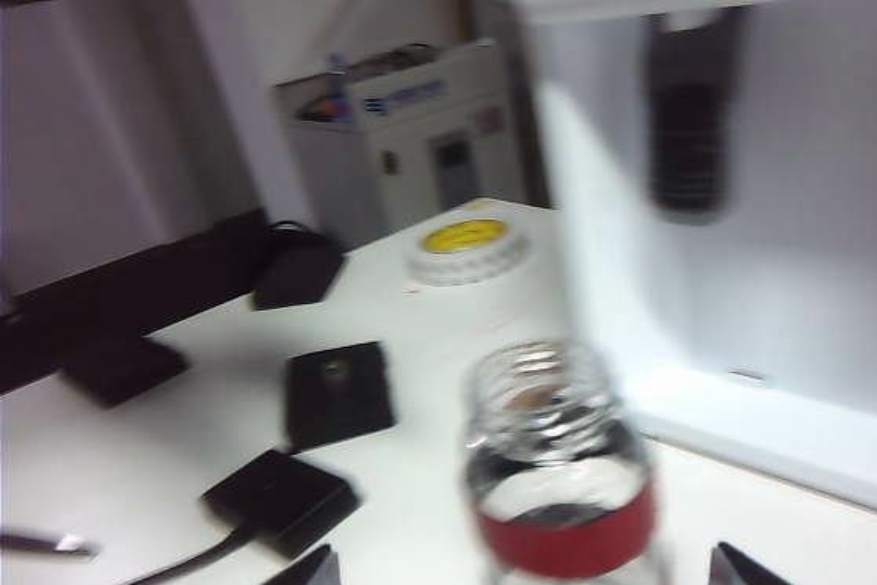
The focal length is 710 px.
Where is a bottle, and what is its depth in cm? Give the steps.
Position in the image: (559, 471)
Edges: (486, 544), (655, 510)
Span in pixels = √((655 - 486)² + (544 - 510)²) = 172 px
Physical span ≈ 5.3 cm
Distance from the camera = focal length · physical span / span in pixels = 710 · 5.3 / 172 = 21.9 cm
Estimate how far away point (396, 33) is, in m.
2.013
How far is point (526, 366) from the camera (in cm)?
21.8
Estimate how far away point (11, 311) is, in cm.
313.1
